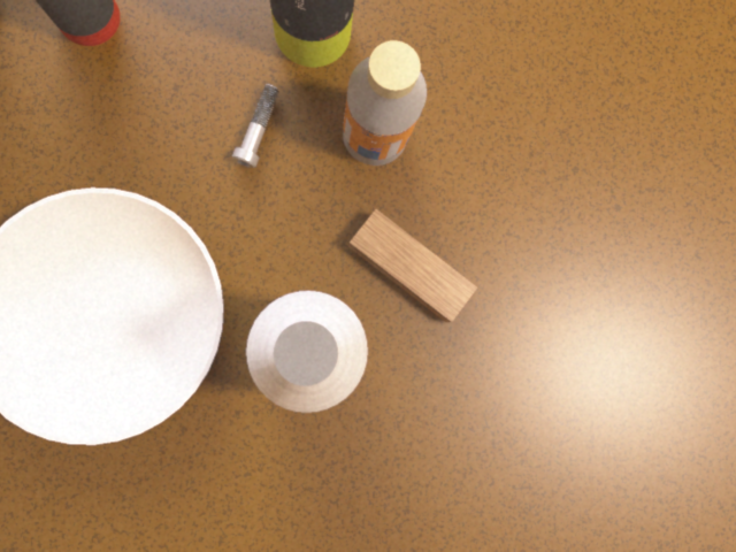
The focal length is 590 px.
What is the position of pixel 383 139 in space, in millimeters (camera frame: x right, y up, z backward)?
(10, 91, -398)

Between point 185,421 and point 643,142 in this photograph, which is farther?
point 643,142

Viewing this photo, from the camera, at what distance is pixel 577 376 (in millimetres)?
454

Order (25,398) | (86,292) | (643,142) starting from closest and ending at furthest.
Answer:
(25,398)
(86,292)
(643,142)

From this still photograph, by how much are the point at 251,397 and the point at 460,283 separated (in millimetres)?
174

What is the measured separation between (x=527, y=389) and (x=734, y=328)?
0.173m

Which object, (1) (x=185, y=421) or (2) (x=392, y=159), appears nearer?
(1) (x=185, y=421)

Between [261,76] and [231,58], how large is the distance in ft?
0.089

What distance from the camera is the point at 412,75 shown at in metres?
0.346

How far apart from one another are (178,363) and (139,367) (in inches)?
1.22

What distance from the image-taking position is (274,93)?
44.4 centimetres

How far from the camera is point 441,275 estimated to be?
43.3 cm

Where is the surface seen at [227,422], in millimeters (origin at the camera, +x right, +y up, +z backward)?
(-102, -106, -428)

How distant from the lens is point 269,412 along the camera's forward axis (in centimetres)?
43.1

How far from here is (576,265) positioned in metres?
0.463

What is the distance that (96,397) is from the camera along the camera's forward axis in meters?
0.412

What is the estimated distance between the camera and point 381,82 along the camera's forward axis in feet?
1.129
